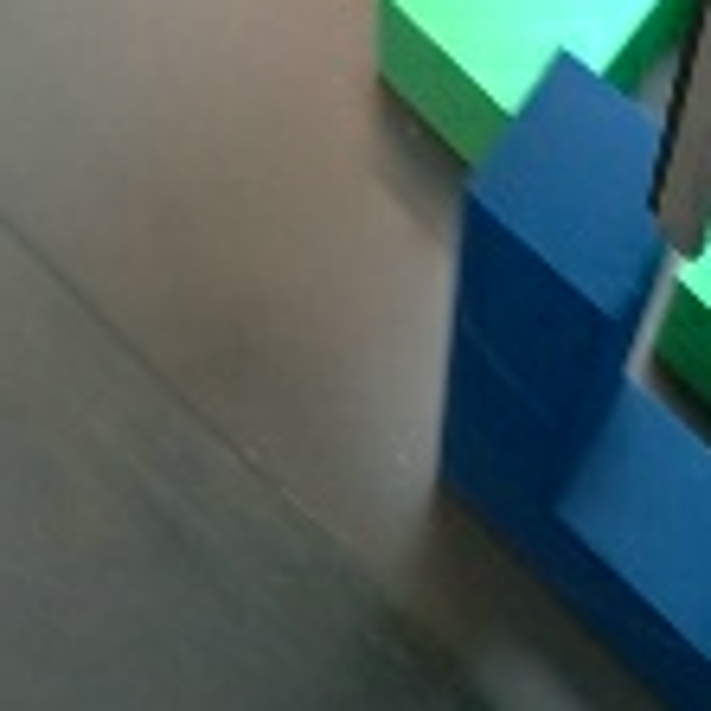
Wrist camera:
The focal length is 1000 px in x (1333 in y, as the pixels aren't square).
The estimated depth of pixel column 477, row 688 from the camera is 23.9 cm.
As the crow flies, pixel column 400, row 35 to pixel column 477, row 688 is 13.0 cm.
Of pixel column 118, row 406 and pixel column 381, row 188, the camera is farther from pixel column 381, row 188.
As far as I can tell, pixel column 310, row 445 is 26.0 cm from the camera.
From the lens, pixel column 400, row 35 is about 27.4 cm away.
